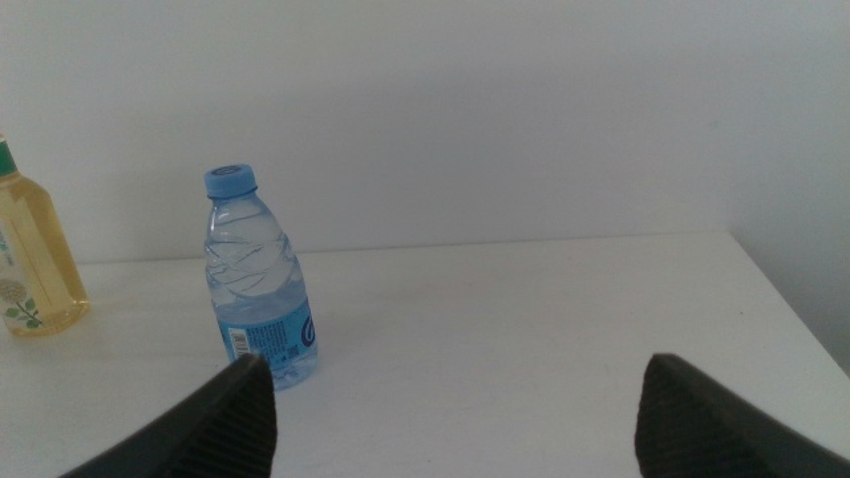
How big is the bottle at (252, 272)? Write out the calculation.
Physical size ≈ 16.3 cm
Edge pixels: (226, 166), (282, 387)
Size in pixels = √((282 - 226)² + (387 - 166)²) = 228 px
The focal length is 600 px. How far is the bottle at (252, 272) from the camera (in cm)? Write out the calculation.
Distance = focal length · physical size / size in pixels = 600 · 16.3 / 228 = 42.9 cm
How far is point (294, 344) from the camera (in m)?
0.435
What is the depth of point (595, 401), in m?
0.398
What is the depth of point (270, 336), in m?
0.423
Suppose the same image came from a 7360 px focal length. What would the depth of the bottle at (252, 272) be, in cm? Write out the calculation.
Distance = focal length · physical size / size in pixels = 7360 · 16.3 / 228 = 526.2 cm
